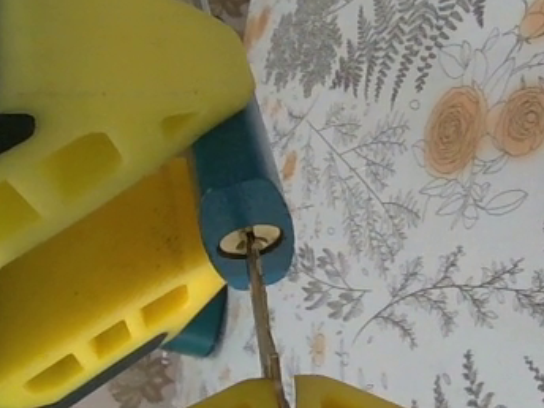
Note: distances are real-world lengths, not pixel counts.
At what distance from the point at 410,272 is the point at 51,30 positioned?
22.1cm

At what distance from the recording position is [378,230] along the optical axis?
30.2cm

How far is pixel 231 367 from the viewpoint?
17.85 inches

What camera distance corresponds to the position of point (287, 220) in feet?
0.321

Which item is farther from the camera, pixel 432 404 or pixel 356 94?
pixel 356 94

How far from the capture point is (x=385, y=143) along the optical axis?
0.313 metres

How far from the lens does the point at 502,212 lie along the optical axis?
0.226 m

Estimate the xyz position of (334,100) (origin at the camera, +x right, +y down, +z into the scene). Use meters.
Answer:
(0.038, -0.064, 0.378)

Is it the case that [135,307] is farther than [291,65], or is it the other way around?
[291,65]

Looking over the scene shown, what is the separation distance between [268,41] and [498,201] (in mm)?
339

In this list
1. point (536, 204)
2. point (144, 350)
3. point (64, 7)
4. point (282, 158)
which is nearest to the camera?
point (64, 7)

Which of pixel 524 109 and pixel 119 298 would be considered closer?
pixel 119 298

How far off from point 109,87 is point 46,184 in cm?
1.5

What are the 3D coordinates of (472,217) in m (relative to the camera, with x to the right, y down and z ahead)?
(0.078, 0.005, 0.240)

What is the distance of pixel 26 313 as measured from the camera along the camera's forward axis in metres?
0.113

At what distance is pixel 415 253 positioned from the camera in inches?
10.65

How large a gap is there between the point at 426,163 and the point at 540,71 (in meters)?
0.069

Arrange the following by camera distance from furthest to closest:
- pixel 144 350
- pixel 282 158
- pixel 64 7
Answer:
pixel 282 158, pixel 144 350, pixel 64 7

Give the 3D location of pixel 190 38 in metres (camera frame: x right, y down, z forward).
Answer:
(-0.012, -0.024, 0.088)

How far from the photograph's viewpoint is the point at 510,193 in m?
0.224

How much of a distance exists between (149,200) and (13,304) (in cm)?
3.1

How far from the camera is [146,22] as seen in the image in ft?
0.280

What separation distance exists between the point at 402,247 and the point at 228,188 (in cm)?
20.5
